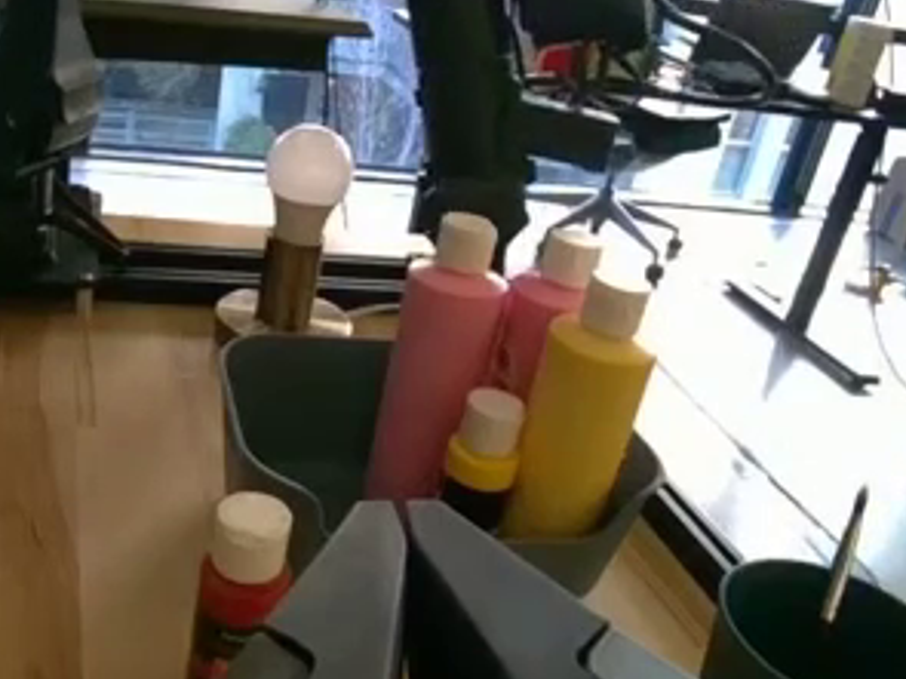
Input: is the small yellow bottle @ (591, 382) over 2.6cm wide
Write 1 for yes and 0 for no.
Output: 1
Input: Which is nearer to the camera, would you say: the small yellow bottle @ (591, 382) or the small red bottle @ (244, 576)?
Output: The small red bottle is the nearer one.
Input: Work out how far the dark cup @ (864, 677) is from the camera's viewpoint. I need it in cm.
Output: It's roughly 35.7cm from the lens.
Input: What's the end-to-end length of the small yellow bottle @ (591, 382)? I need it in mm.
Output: Best guess, 125mm.
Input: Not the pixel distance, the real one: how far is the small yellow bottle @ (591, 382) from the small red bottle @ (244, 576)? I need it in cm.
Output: roughly 18.1cm
